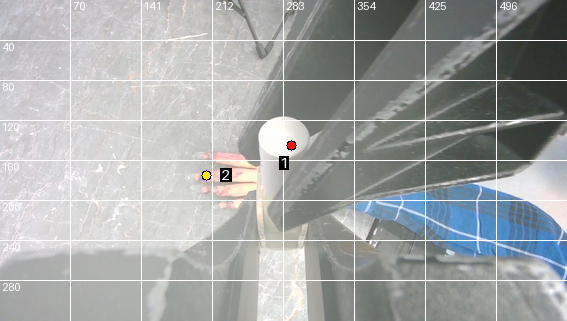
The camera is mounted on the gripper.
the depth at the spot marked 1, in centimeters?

8.5 cm.

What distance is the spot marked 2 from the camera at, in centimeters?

37.3 cm.

